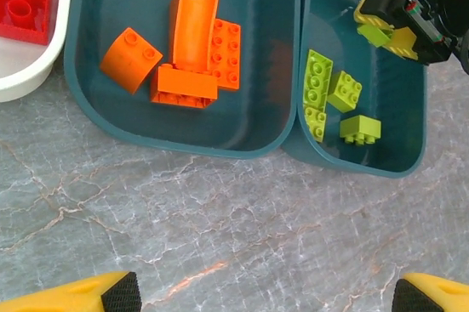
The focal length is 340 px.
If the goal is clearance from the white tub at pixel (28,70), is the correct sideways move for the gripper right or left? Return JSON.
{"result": "right"}
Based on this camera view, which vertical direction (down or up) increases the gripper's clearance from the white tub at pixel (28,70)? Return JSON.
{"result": "down"}
